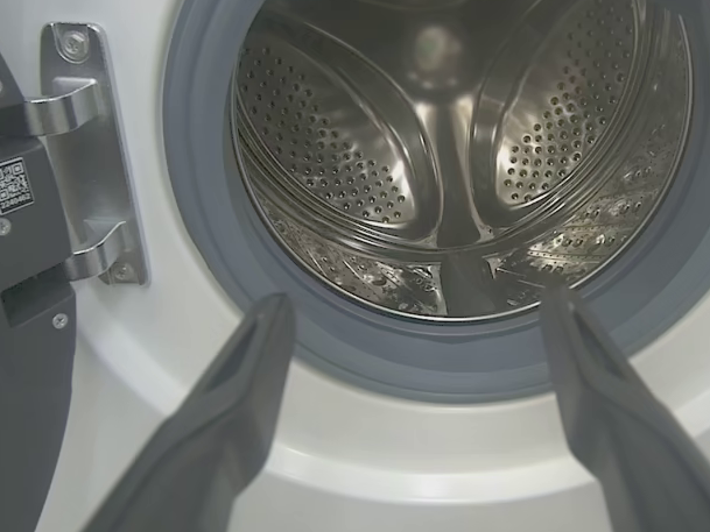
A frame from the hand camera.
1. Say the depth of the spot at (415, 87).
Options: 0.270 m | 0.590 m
0.590 m
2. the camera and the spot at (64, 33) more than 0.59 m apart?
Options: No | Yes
No
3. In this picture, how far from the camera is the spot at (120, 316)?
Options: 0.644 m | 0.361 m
0.361 m
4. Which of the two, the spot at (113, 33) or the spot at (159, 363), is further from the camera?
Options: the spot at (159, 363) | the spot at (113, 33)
the spot at (159, 363)
